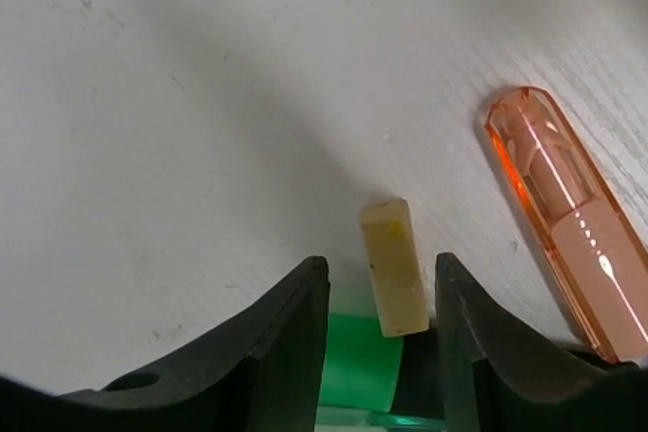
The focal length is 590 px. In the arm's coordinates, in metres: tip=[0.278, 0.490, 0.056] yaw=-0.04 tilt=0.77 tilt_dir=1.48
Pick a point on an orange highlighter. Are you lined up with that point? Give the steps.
Orange highlighter: at (615, 291)
Spot straight below the gripper: (381, 257)
Gap right in the picture ≈ 0.066 m
Gap up in the picture ≈ -0.011 m
Picture right, in the arm's axes = (cos(yaw), sin(yaw)) = (cos(-0.04), sin(-0.04)) = (0.999, -0.040)
Picture up, in the arm's axes = (-sin(yaw), cos(yaw)) = (0.040, 0.999)
Move = gap right · picture right + gap up · picture up = 0.066 · (0.999, -0.040) + (-0.011) · (0.040, 0.999) = (0.065, -0.014) m
New position = tip + move = (0.278, 0.490) + (0.065, -0.014) = (0.343, 0.476) m
Distance to move = √(0.065² + (-0.014)²) = 0.066 m
Lined up (within 0.02 m)? 0.066 ≥ 0.02, so no
